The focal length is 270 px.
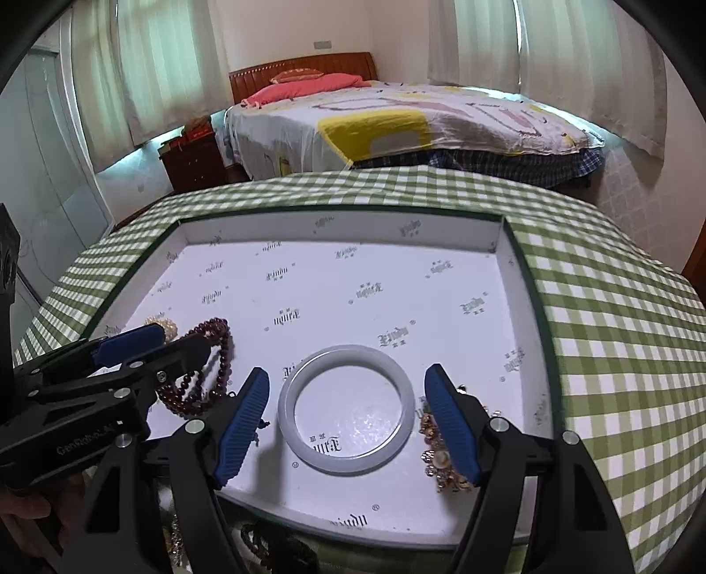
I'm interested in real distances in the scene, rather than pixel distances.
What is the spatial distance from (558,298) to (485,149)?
52.7cm

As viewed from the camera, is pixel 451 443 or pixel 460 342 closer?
pixel 451 443

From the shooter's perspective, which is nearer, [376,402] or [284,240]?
[376,402]

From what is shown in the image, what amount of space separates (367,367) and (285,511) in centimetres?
9.0

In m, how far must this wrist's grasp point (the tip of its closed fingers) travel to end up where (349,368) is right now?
0.021

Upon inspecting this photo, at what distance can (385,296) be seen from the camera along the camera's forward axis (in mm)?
183

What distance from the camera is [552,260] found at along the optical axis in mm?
190

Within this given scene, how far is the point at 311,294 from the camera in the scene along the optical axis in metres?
0.194

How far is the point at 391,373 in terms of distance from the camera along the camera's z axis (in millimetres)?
140

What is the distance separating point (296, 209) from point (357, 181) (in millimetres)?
176

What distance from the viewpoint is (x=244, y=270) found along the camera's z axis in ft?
0.738

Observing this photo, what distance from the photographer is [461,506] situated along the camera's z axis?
89 mm

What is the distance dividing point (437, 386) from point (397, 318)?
0.244 ft

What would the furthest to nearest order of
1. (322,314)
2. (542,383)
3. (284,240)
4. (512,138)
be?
(512,138)
(284,240)
(322,314)
(542,383)

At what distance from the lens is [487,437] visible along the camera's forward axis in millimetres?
67

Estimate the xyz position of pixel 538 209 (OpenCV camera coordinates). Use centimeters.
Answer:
(26.7, -12.9, 28.6)

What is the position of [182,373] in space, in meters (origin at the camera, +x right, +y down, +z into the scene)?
(-0.082, 0.035, 0.116)

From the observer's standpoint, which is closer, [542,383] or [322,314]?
[542,383]

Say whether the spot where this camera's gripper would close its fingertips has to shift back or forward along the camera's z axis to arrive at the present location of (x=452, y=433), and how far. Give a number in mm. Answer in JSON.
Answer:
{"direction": "back", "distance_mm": 50}

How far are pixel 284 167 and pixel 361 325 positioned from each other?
0.563m

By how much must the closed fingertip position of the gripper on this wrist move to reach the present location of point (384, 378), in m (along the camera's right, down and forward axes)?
(0.020, 0.004, 0.014)

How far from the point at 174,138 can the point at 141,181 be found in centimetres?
60.0

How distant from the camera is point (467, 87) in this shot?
1210mm

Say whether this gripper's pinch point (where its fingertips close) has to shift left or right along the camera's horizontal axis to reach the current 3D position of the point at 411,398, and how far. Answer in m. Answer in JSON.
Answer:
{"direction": "right", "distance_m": 0.032}

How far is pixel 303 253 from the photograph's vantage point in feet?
0.750

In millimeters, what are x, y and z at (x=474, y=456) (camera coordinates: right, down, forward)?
(37, 44, 62)

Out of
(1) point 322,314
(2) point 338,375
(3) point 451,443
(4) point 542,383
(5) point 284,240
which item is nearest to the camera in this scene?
(3) point 451,443
